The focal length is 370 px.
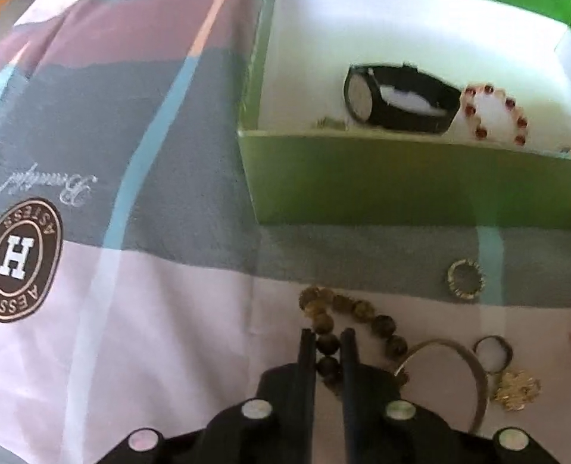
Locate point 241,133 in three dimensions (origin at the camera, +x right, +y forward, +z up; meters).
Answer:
(-0.016, 0.123, 0.034)

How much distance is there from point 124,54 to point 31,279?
0.19m

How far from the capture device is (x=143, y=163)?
0.671 feet

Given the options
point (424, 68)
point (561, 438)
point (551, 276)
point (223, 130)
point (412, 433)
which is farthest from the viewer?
point (424, 68)

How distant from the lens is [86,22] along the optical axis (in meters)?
0.28

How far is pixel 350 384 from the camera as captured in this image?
93 millimetres

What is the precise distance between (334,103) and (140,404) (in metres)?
0.20

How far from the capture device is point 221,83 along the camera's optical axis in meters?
0.23

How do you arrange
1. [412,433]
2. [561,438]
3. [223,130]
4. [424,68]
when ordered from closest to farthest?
[412,433]
[561,438]
[223,130]
[424,68]

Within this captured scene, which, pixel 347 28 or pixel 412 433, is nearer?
pixel 412 433

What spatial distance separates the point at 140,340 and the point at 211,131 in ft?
0.41

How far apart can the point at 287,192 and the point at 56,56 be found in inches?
11.05

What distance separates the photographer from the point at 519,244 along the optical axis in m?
0.17

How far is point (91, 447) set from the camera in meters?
0.14

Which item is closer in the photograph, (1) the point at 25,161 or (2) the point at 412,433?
(2) the point at 412,433

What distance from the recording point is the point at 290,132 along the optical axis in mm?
122

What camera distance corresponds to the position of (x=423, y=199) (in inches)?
6.17

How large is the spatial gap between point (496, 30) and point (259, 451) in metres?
0.34

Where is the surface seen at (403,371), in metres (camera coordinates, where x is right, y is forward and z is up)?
(0.053, 0.151, -0.063)

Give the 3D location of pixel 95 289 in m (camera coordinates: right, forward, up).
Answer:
(-0.101, 0.173, -0.029)

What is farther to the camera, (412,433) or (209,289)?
(209,289)

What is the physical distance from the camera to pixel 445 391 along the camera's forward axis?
0.477 feet

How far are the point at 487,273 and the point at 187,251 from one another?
15.4 cm
